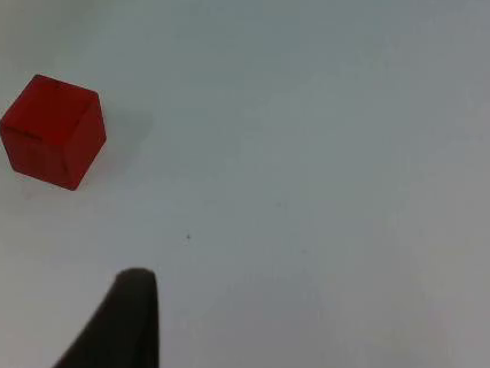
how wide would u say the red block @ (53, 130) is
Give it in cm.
6.5 cm
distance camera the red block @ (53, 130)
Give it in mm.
423 mm
